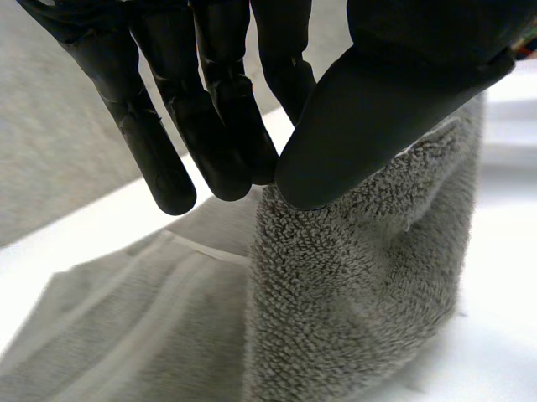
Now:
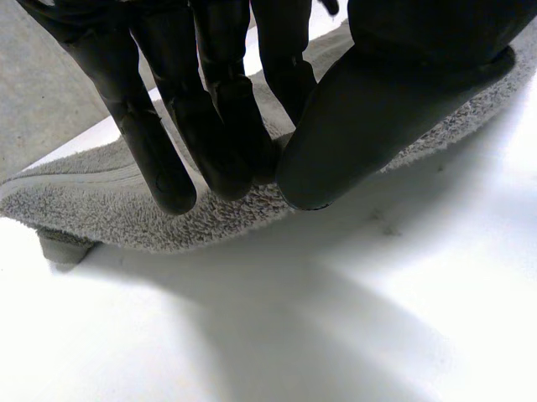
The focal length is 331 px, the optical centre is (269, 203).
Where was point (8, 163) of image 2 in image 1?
[22, 225]
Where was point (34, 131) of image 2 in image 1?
[53, 196]
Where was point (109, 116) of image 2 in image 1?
[126, 185]
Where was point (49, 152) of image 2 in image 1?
[62, 214]
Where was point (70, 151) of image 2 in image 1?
[85, 217]
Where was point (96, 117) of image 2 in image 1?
[113, 185]
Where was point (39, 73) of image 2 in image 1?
[69, 143]
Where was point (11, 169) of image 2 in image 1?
[24, 230]
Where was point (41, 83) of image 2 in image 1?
[68, 152]
